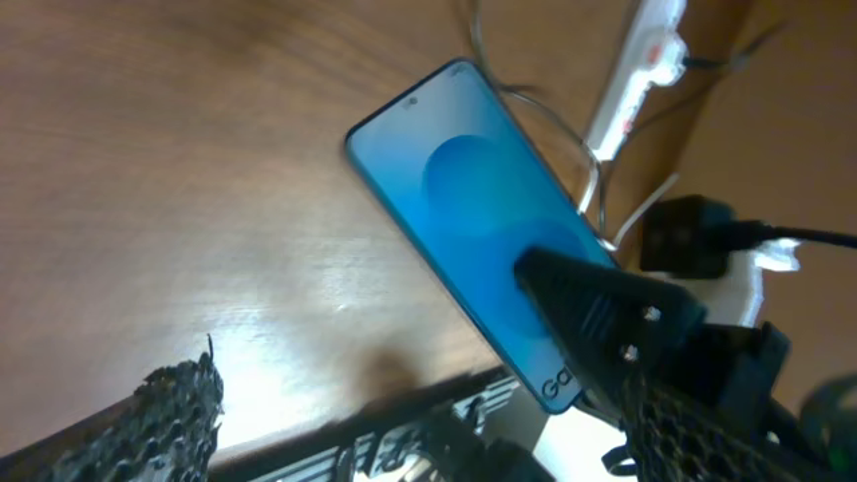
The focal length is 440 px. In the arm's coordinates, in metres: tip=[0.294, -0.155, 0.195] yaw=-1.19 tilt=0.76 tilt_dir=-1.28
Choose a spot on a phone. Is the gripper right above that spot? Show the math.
Phone: at (459, 178)
Where the gripper would land: (154, 159)
Gap right in the image ≈ 0.090 m
Gap up in the image ≈ 0.005 m (measured parallel to the ground, though from here the point appears below the landing spot)
Image right, in the arm's axes = (cos(yaw), sin(yaw)) = (cos(-1.19), sin(-1.19)) = (0.372, -0.928)
Image up, in the arm's axes = (-sin(yaw), cos(yaw)) = (0.928, 0.372)
Move = gap right * image right + gap up * image up = 0.090 * (0.372, -0.928) + 0.005 * (0.928, 0.372) = (0.038, -0.082) m
Goal = tip + move = (0.294, -0.155) + (0.038, -0.082) = (0.332, -0.237) m
Distance to move = sqrt(0.038^2 + (-0.082)^2) = 0.090 m
Lined up (within 0.02 m)? 0.090 >= 0.02, so no
